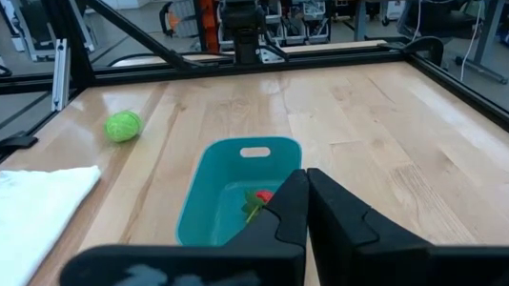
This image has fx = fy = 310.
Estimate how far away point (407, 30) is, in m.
2.915
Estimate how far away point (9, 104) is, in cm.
261.2
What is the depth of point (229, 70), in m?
0.693
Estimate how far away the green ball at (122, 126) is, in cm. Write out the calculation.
Real size ≈ 5.1 cm
Endpoints: (107, 134), (139, 118)
Apparent size = √((139 − 107)² + (134 − 118)²) = 36 px
Depth = focal length × real size / apparent size = 310 × 5.1 / 36 = 43.9 cm
